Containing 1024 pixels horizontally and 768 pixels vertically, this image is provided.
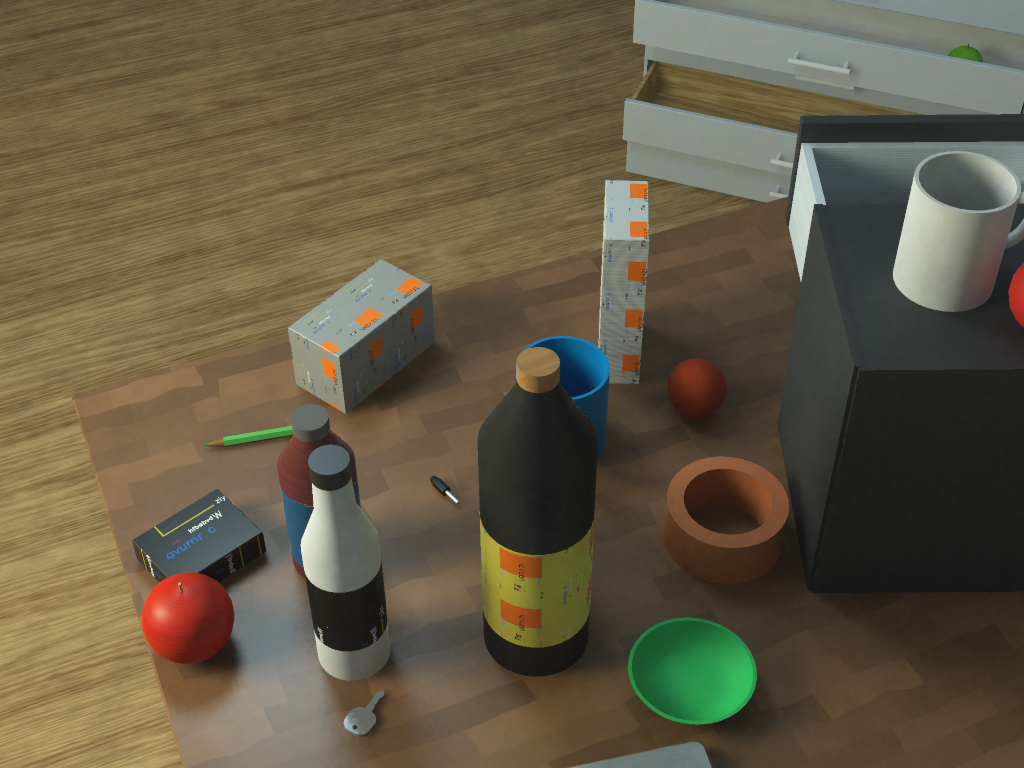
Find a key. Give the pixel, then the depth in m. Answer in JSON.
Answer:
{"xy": [363, 717], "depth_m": 1.187}

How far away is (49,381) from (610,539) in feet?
5.312

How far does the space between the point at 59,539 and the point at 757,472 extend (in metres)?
1.439

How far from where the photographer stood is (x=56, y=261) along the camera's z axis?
9.505 ft

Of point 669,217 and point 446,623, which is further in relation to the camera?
point 669,217

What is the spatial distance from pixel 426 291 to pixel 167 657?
1.462ft

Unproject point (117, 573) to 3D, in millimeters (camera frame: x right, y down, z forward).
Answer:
(-618, 297, 2339)

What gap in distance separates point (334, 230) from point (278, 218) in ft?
0.401

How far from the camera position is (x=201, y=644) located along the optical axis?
3.914 ft

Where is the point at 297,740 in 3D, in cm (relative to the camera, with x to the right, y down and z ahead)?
(-16.9, 28.1, 117.6)

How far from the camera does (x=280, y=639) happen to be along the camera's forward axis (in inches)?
49.09

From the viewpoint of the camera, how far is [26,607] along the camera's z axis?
2293 mm

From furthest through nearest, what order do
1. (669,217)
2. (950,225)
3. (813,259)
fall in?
(669,217)
(813,259)
(950,225)

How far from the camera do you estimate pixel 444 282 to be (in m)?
2.844

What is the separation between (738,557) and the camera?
1262 mm

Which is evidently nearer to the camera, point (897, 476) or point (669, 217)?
point (897, 476)

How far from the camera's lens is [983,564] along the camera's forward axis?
125.2cm

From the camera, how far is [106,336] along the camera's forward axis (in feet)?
8.988
